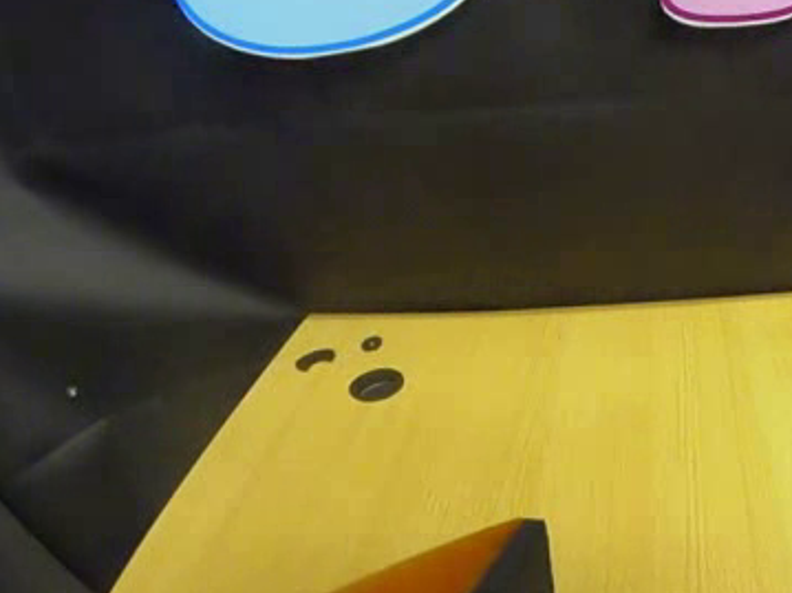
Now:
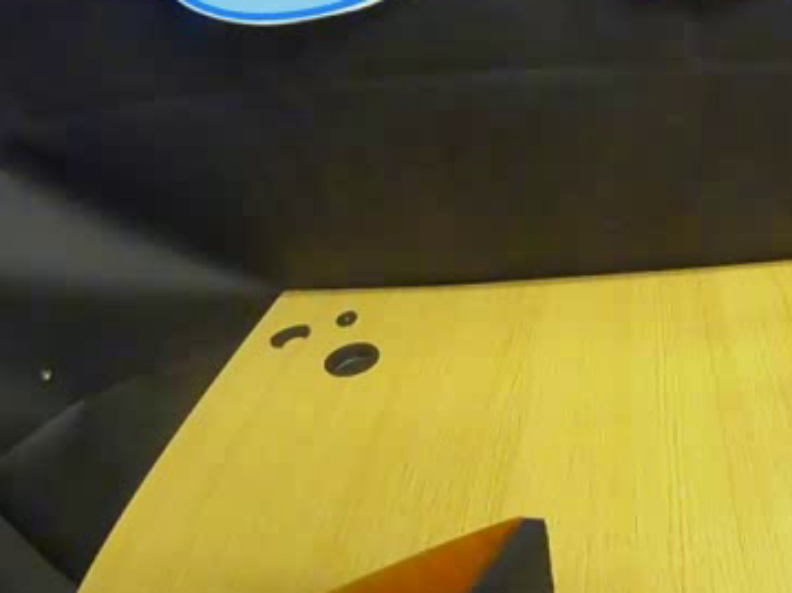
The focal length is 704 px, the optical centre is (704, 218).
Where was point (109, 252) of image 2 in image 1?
[136, 272]
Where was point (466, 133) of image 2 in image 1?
[491, 165]
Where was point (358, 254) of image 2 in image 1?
[383, 280]
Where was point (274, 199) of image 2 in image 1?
[301, 225]
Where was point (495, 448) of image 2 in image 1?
[517, 474]
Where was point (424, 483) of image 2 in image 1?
[446, 509]
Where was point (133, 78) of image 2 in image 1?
[160, 105]
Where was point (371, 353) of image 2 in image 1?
[396, 378]
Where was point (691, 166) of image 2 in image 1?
[714, 198]
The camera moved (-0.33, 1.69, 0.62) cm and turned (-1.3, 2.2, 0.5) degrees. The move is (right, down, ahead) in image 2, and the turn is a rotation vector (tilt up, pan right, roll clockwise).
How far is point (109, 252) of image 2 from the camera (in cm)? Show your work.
Match in image 1: (136, 272)
Lens distortion: too large to triangulate
Depth by eye: about 51.7 cm
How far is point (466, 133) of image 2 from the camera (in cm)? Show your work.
Match in image 1: (491, 165)
Lens distortion: too large to triangulate
Depth by eye: about 53.6 cm
